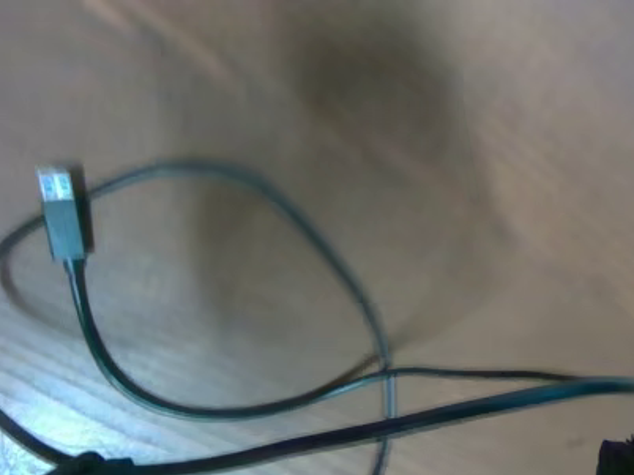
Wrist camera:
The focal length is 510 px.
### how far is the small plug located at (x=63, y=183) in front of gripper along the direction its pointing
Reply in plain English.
In the gripper's forward direction, the gap from the tips to the small plug located at (x=63, y=183) measures 163 mm.

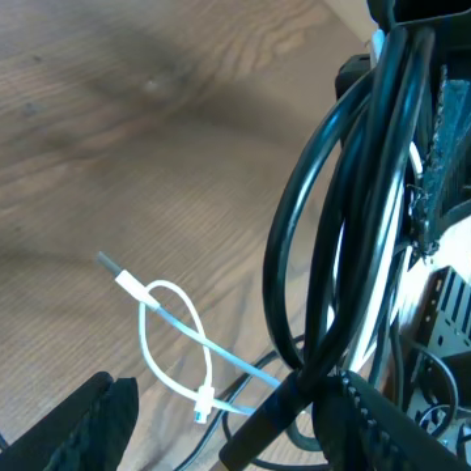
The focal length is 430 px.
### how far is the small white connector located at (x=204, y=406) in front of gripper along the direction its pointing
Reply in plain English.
In the gripper's forward direction, the gap from the tips to the small white connector located at (x=204, y=406) measures 176 mm.

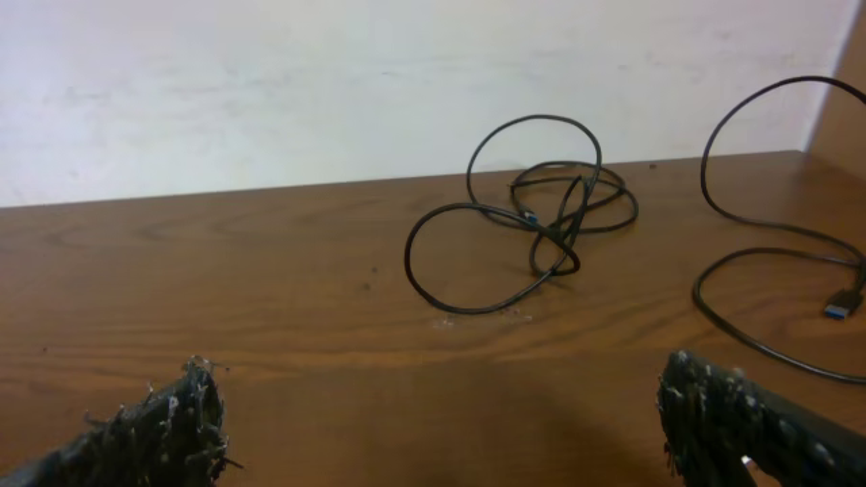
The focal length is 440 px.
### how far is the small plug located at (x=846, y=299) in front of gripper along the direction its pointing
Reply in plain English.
In the gripper's forward direction, the gap from the tips to the small plug located at (x=846, y=299) measures 226 mm.

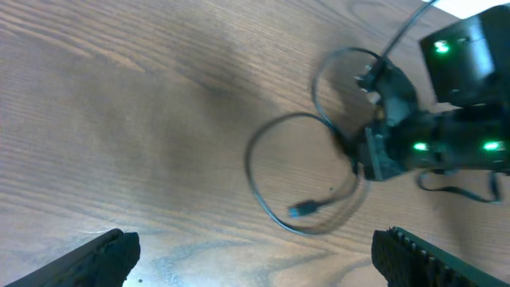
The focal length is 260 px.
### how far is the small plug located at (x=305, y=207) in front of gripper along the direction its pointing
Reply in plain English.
In the gripper's forward direction, the gap from the tips to the small plug located at (x=305, y=207) measures 202 mm.

